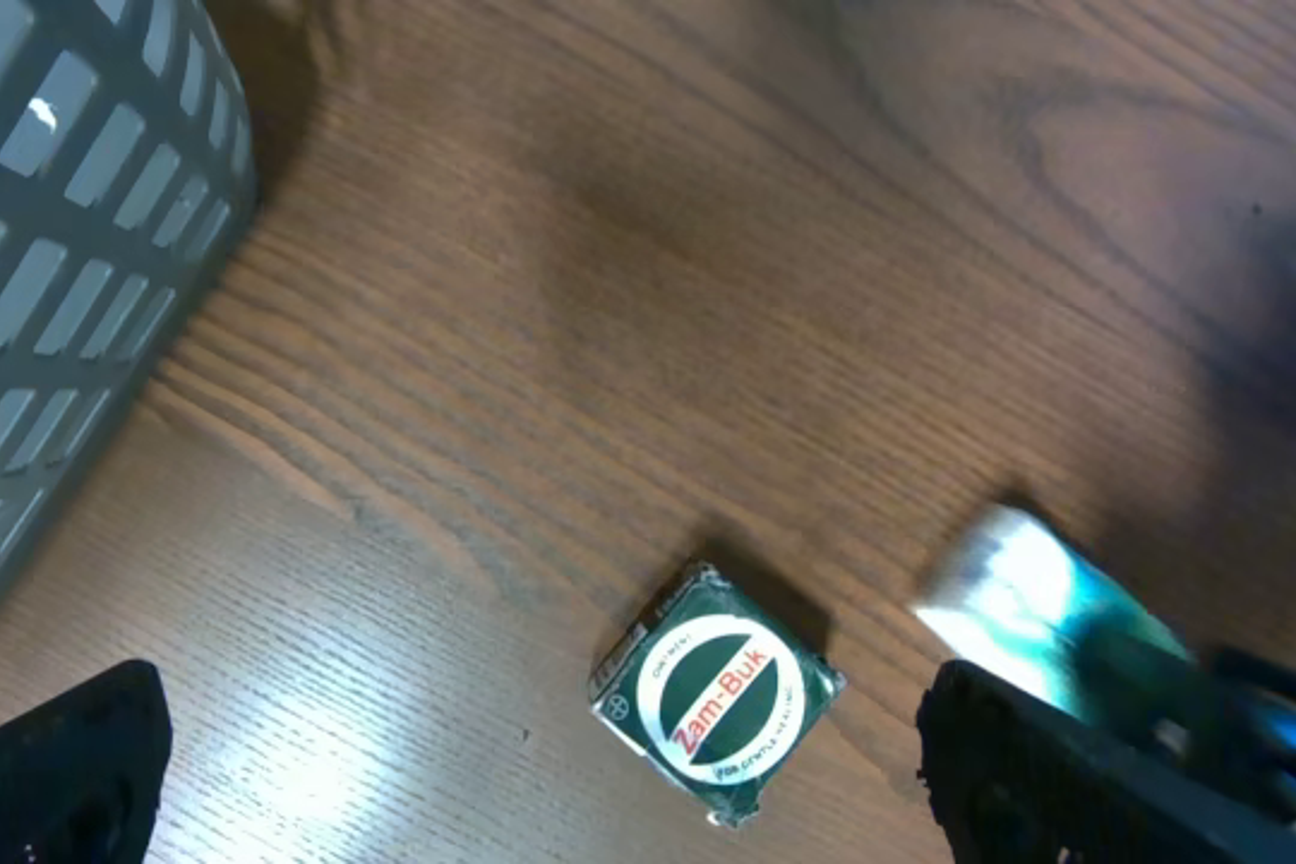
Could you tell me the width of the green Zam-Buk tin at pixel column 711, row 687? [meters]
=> 0.066 m.
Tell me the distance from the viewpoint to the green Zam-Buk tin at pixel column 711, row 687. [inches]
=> 10.3 in.
